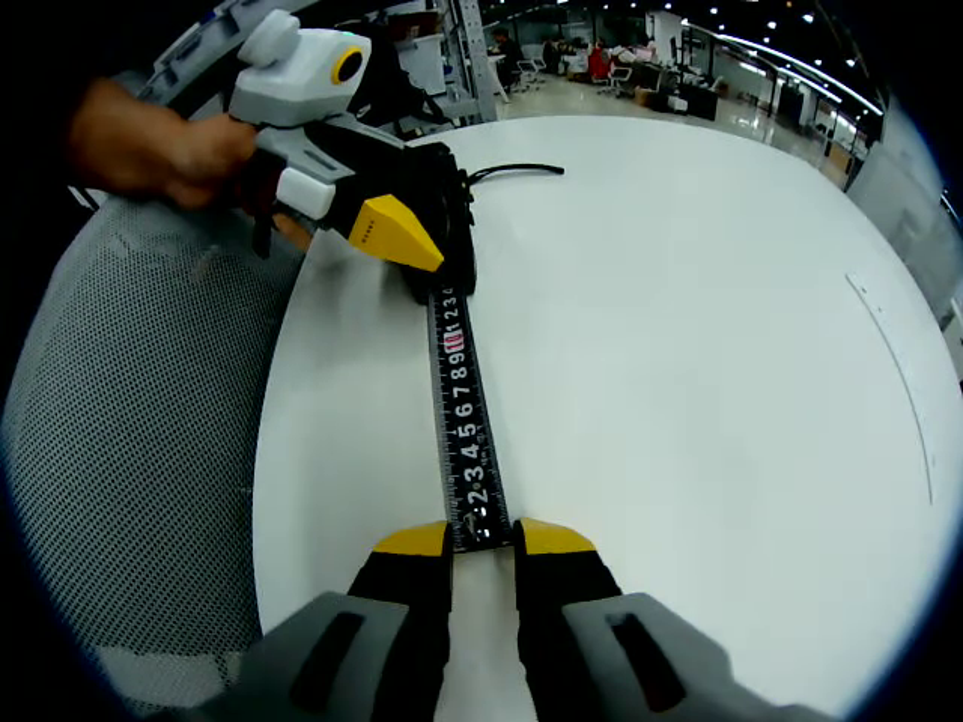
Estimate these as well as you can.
**Question:** What width must the gripper clear to close on the tape measure at <479, 519>?
**Answer:** Somewhere near 2.2 cm.

**Question:** Along the viewing direction, how far away is the tape measure at <479, 519>?
**Answer:** 11.6 cm or so.

